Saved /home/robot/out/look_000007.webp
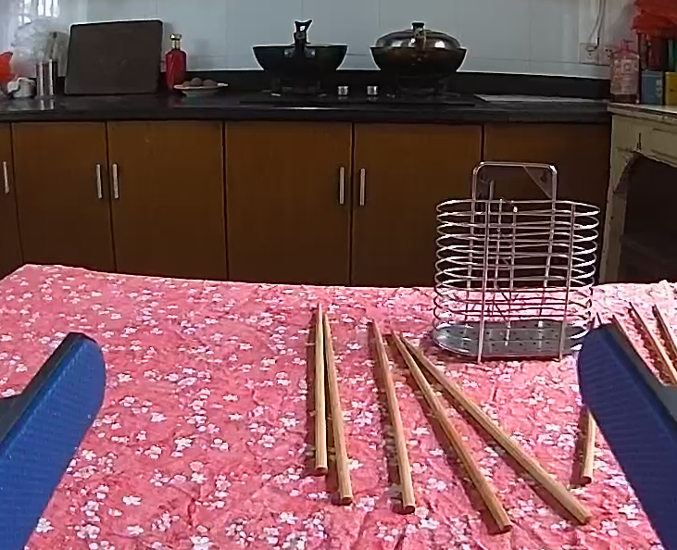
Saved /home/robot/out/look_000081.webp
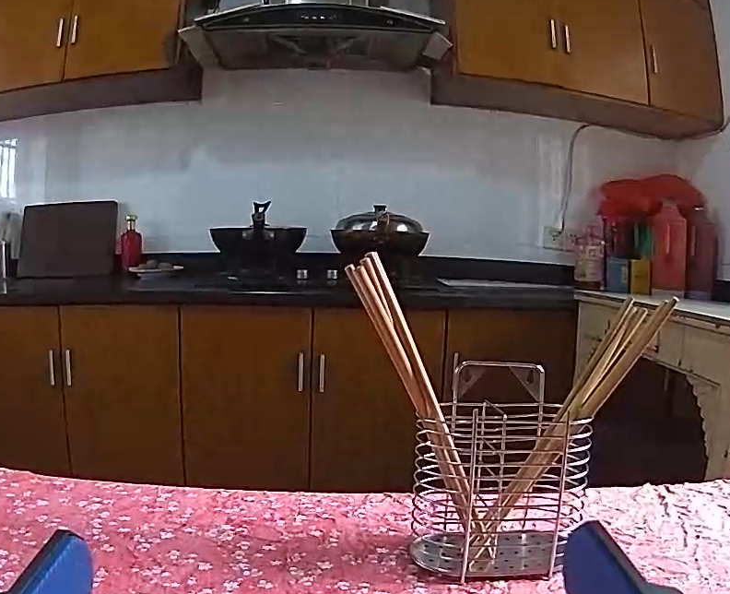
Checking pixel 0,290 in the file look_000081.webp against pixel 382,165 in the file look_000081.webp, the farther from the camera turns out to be pixel 382,165 in the file look_000081.webp.
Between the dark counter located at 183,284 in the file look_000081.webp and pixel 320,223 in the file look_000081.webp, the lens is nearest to the dark counter located at 183,284 in the file look_000081.webp.
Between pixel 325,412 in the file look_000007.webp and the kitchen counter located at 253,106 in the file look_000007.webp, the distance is 4.4 ft.
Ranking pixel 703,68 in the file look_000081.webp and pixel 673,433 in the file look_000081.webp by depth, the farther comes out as pixel 703,68 in the file look_000081.webp.
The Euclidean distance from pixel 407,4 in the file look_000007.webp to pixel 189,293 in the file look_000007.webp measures 5.7 ft.
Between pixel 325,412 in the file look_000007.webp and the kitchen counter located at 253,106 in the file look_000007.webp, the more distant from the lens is the kitchen counter located at 253,106 in the file look_000007.webp.
